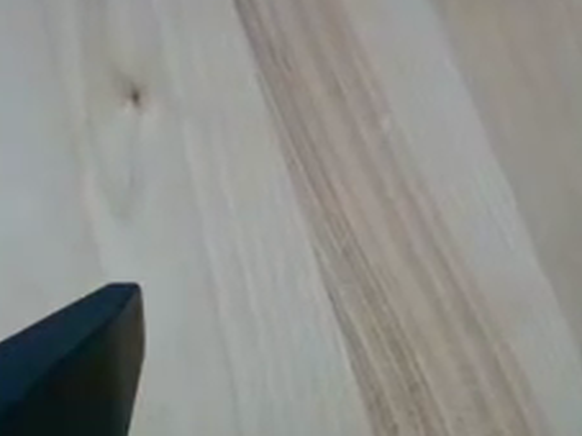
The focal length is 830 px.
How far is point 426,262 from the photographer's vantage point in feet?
0.606

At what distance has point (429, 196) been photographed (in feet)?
0.622

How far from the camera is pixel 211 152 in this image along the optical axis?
196 mm

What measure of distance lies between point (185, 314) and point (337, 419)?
1.56 inches

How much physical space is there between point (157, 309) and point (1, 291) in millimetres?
36

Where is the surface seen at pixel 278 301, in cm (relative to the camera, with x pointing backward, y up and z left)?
(-18.4, -1.8, 0.3)

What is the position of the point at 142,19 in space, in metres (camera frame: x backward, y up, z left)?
(-0.209, 0.050, 0.037)

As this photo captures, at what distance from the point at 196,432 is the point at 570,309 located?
8.4 cm

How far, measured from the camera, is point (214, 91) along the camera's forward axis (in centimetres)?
20.1

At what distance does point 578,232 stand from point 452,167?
1.24 inches

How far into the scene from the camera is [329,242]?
18.7 centimetres

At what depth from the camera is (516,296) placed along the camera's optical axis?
182 millimetres

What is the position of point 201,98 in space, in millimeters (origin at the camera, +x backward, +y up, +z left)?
(-201, 29, 22)

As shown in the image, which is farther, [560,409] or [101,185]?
[101,185]

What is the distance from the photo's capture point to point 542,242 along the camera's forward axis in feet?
0.607

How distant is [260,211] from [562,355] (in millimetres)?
73

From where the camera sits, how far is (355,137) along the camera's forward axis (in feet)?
0.640

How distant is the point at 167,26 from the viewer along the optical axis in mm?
208

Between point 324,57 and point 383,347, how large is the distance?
7.2 centimetres

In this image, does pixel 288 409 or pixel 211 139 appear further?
pixel 211 139
